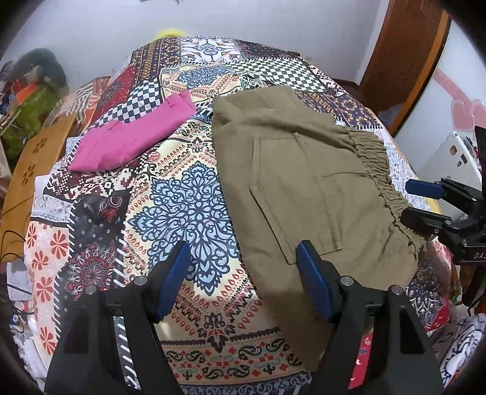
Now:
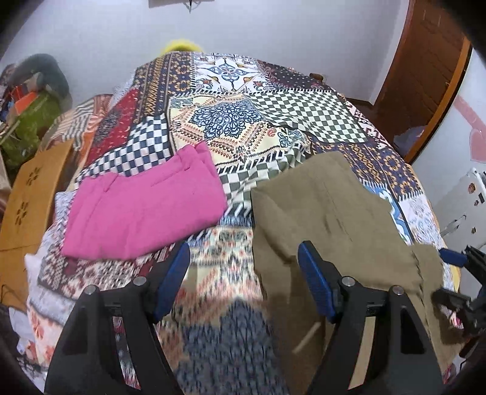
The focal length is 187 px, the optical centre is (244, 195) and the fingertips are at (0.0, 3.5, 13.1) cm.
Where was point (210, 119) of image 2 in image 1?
[191, 77]
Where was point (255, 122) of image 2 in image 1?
[224, 75]
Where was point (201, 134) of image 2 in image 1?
[184, 87]
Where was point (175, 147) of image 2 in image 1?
[164, 98]
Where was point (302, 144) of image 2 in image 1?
[258, 84]
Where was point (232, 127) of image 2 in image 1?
[207, 79]
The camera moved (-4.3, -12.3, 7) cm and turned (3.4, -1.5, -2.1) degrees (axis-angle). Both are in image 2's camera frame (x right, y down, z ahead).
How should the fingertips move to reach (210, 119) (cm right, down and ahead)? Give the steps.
Match in image 1: (191, 77)
Lens distortion: too large to triangulate
Estimated depth ≈ 31.2 cm
Right of the camera ≈ -6.0 cm
Down from the camera ≈ -13.6 cm
Offset = (right, down, depth) − fingertips = (-6.0, -13.6, 31.2) − (0.0, 3.5, 13.1) = (-6.0, -17.1, 18.1) cm
Would the fingertips close on that exact spot? no
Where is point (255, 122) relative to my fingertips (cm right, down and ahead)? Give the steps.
Match in image 1: (224, 75)
Lens distortion: too large to triangulate
Estimated depth ≈ 28.9 cm
Right of the camera ≈ 1.9 cm
Down from the camera ≈ -11.9 cm
Offset = (right, down, depth) − fingertips = (1.9, -11.9, 28.9) − (0.0, 3.5, 13.1) = (1.9, -15.4, 15.8) cm
Would the fingertips close on that exact spot? no
